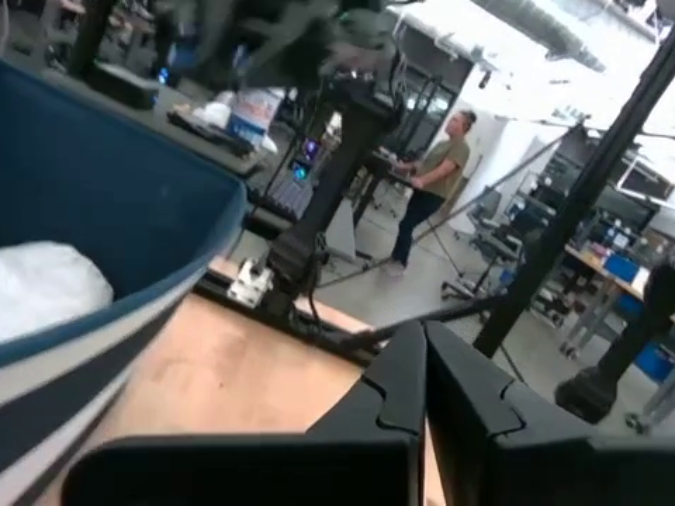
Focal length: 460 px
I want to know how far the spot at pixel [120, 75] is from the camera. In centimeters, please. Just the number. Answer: 107.4
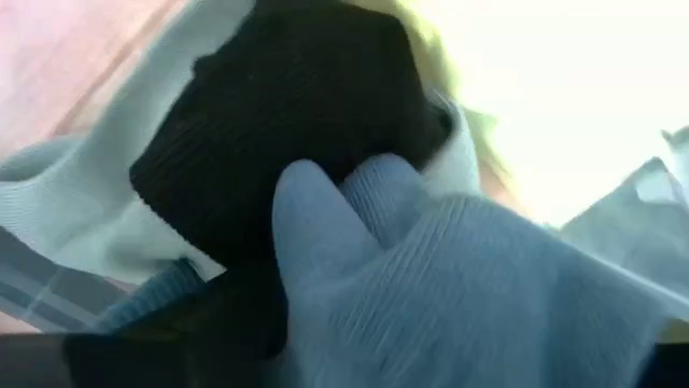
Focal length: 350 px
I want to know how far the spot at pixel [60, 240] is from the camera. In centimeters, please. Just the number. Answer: 12.4
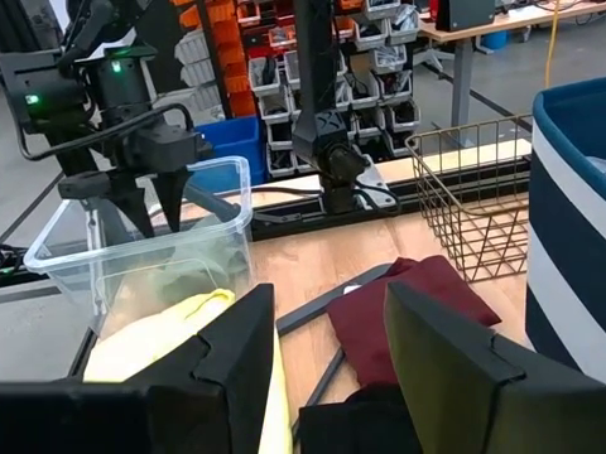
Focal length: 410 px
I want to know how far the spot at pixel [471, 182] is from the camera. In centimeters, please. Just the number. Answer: 67.9
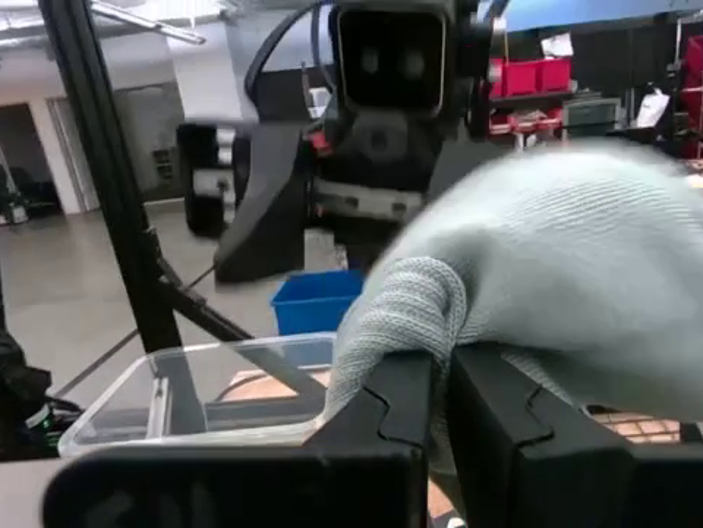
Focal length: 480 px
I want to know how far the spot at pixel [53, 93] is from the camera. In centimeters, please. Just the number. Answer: 484.1
